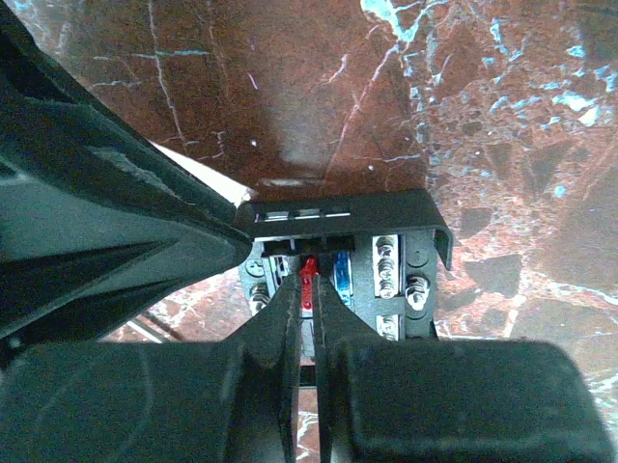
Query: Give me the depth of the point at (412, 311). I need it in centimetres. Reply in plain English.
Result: Seen from the camera, the point at (412, 311) lies at a depth of 15.8 centimetres.
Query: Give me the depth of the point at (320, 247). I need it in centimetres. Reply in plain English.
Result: Seen from the camera, the point at (320, 247) lies at a depth of 14.9 centimetres.
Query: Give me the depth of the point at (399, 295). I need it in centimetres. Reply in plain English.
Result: Seen from the camera, the point at (399, 295) lies at a depth of 15.4 centimetres.
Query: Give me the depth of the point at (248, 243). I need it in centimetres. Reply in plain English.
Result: Seen from the camera, the point at (248, 243) lies at a depth of 13.2 centimetres.
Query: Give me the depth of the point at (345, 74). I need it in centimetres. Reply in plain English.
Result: Seen from the camera, the point at (345, 74) lies at a depth of 13.8 centimetres.
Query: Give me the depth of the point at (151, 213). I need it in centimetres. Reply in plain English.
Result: Seen from the camera, the point at (151, 213) lies at a depth of 8.6 centimetres.
